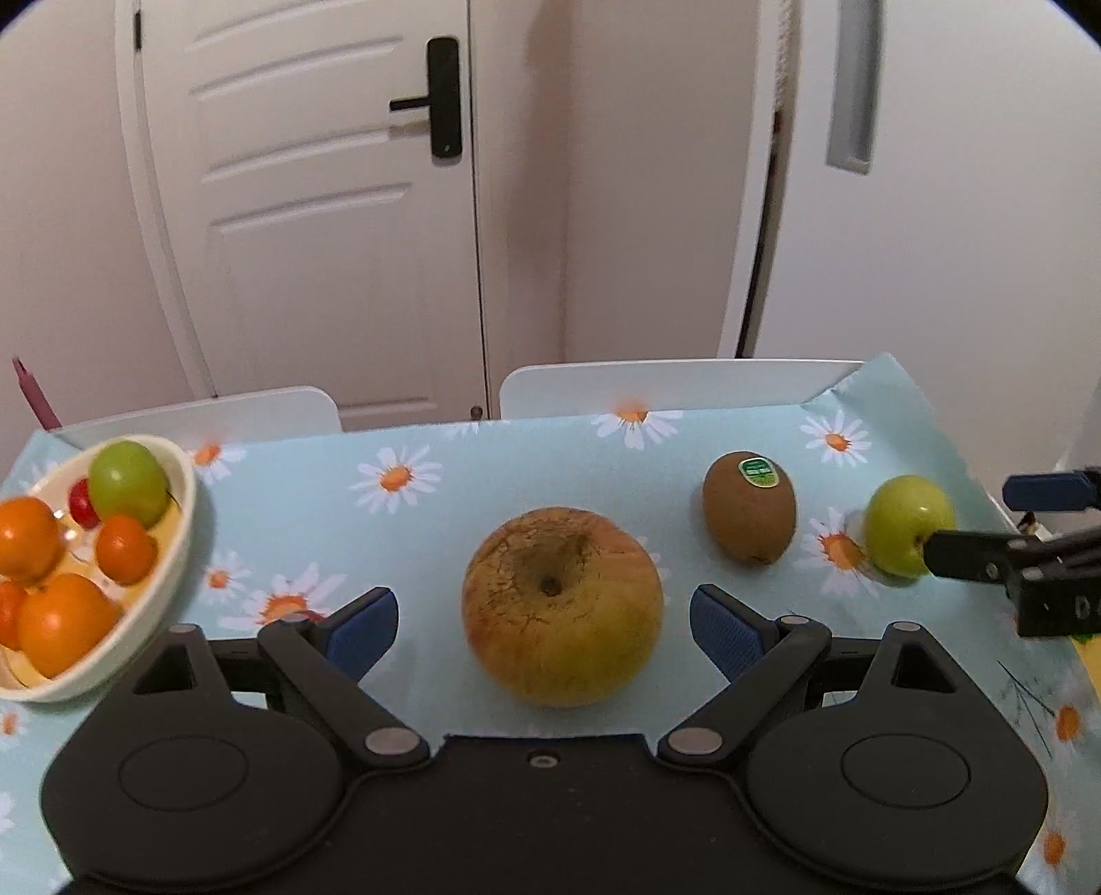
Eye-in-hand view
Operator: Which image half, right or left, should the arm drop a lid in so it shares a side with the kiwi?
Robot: right
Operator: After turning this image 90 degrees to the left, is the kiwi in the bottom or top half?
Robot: top
